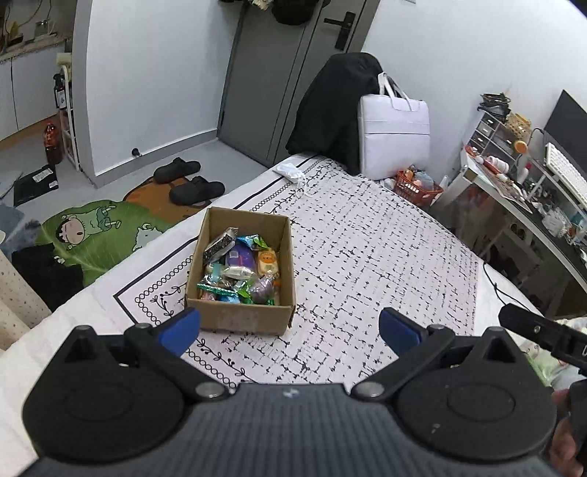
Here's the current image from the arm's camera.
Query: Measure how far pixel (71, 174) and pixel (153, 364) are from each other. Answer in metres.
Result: 1.633 m
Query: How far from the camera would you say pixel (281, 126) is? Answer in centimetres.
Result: 142.2 cm
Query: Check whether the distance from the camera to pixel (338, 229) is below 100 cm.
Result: Yep
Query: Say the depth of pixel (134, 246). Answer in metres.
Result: 0.960 m
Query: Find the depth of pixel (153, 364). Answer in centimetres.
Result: 7.0 cm
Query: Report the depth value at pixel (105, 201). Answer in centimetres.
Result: 107.2 cm
